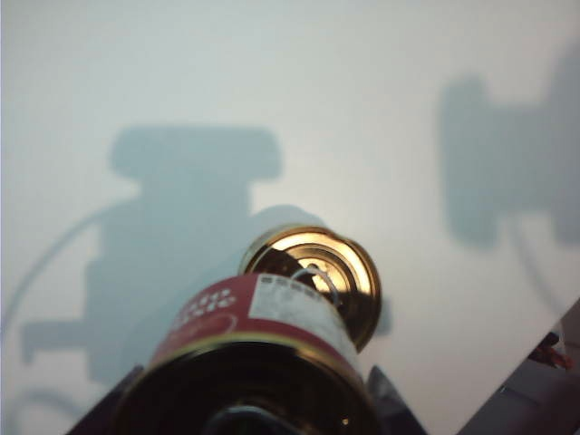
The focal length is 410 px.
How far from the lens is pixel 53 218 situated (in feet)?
0.682

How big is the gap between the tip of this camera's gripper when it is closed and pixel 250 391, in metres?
0.018

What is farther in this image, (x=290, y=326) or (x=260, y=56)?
(x=260, y=56)

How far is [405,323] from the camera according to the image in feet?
0.747

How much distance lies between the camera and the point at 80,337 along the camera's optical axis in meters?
0.208

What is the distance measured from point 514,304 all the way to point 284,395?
0.662ft

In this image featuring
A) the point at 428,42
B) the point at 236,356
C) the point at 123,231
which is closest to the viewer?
the point at 236,356

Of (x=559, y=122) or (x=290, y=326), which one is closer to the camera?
(x=290, y=326)

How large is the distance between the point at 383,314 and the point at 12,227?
0.645ft

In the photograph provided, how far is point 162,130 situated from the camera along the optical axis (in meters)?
0.215

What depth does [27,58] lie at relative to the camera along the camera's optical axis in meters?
0.209

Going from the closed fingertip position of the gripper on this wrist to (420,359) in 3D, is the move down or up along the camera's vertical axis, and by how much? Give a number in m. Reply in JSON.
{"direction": "down", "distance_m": 0.040}

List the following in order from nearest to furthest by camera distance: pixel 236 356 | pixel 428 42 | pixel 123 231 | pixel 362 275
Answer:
pixel 236 356
pixel 362 275
pixel 123 231
pixel 428 42

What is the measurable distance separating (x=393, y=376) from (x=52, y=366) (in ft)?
0.580

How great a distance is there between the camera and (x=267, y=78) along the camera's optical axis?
22.2 cm

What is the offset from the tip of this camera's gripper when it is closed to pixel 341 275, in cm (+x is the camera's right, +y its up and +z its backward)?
(2.7, 1.5, -7.0)

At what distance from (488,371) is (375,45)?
0.193m

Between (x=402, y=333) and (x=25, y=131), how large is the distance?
8.77 inches

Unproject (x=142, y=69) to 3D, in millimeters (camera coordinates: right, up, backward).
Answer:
(-81, 78, -215)

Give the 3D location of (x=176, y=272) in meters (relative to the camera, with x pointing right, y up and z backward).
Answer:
(-0.063, -0.028, -0.214)

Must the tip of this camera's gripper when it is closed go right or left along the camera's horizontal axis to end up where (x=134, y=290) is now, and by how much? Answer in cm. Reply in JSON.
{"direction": "left", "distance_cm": 7.4}

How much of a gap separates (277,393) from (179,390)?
0.018 metres

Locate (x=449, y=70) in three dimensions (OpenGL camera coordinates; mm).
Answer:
(86, 84, -234)

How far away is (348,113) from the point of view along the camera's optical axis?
0.227 metres

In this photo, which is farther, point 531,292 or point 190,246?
point 531,292

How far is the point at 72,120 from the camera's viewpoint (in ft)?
0.690

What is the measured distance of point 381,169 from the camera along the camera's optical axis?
0.748ft
